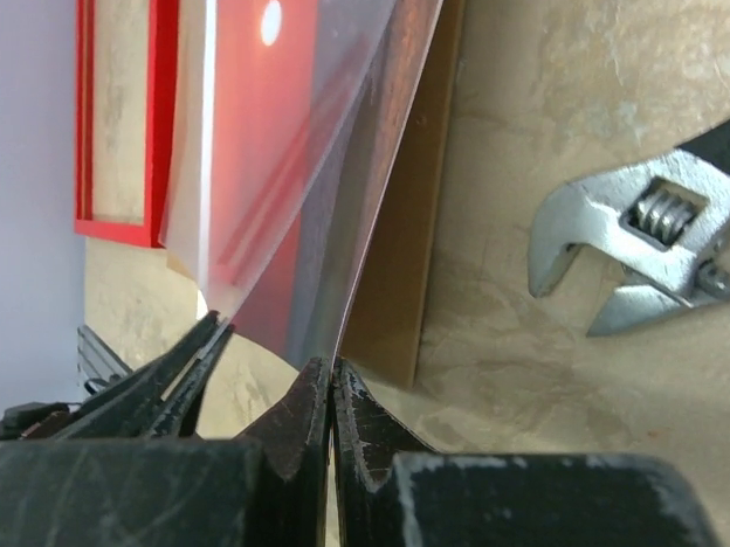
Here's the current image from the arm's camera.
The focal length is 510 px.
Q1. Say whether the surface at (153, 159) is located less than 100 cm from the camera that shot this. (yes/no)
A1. Yes

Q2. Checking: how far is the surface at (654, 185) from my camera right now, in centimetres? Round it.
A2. Estimated at 15 cm.

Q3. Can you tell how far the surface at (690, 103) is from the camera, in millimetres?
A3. About 146 mm from the camera.

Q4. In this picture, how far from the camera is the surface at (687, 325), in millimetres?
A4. Maybe 146 mm.

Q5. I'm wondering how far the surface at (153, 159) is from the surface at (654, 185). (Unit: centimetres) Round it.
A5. Somewhere around 39 cm.

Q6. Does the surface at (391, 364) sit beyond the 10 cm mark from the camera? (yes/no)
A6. Yes

